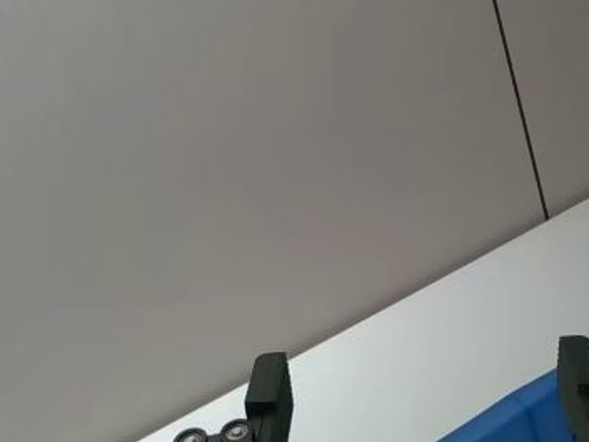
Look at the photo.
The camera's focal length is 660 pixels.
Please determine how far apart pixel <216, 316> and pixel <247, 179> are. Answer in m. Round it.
0.11 m
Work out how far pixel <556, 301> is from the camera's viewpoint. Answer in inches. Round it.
20 in
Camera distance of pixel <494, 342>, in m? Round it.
0.49 m
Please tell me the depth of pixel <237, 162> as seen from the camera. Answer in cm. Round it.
53 cm
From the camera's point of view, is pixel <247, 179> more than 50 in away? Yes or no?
No
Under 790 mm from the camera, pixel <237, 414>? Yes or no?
Yes
